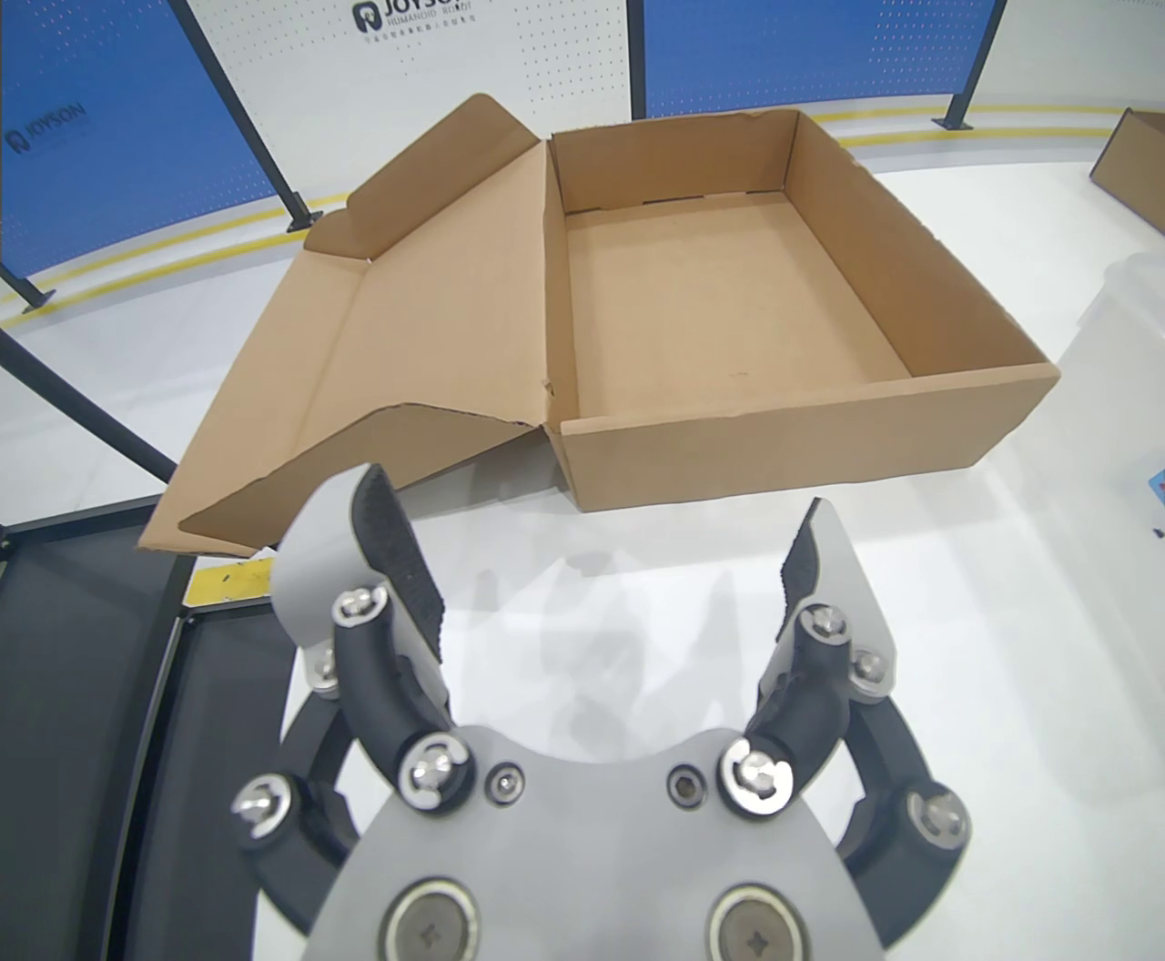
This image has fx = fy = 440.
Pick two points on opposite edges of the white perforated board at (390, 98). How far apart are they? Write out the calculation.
Physical span ≈ 129.0 cm
Endpoints: (241, 98), (629, 98)
Span in pixels = 629 − 241 = 388 px
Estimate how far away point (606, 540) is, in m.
0.224
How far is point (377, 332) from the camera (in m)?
0.324
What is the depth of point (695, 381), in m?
0.271
